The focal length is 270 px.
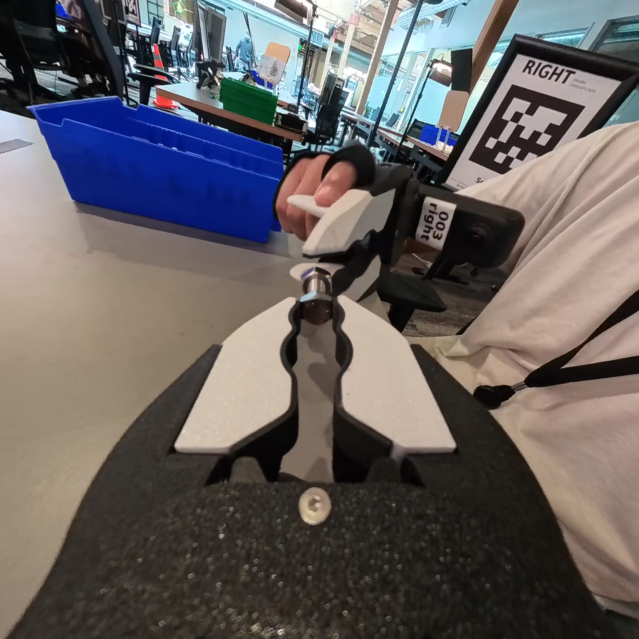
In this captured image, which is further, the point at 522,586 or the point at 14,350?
the point at 14,350

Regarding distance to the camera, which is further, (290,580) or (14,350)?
(14,350)

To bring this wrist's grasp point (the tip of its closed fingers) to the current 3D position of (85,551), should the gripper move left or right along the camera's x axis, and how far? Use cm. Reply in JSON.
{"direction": "left", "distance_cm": 3.9}

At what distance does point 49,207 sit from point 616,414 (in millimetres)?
676

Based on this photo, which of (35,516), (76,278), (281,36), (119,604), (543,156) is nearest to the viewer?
(119,604)

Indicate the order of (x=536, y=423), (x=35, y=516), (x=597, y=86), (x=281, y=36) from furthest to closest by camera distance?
(x=281, y=36), (x=597, y=86), (x=536, y=423), (x=35, y=516)

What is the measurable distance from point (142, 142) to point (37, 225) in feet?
0.51

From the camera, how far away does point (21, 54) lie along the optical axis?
2269mm

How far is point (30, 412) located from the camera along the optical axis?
0.575 ft

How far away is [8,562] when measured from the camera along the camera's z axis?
128 mm

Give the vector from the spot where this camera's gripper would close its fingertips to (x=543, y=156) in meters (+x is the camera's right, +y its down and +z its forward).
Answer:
(0.302, -0.209, 0.216)

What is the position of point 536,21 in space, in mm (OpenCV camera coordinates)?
(2853, -3905, 3517)

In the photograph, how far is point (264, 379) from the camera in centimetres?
8.0

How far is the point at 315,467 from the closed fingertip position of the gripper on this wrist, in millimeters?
134

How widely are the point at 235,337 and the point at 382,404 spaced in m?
0.06

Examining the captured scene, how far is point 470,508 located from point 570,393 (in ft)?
1.14

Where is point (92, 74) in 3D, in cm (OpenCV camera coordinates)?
(-268.0, -289.2, 316.4)

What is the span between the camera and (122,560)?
43 mm

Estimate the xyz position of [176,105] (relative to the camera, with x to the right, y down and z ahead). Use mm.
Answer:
(-1471, -2198, 2752)

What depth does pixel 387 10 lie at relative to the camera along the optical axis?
4.71m

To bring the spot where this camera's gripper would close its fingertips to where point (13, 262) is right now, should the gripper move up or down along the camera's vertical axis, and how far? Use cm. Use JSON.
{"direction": "up", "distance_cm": 4.6}

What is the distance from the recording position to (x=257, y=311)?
0.31 m

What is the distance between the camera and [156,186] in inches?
14.08

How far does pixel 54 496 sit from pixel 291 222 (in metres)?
0.23

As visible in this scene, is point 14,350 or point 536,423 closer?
point 14,350

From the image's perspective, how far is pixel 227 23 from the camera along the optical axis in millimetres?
4581

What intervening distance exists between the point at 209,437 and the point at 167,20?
7.66 metres
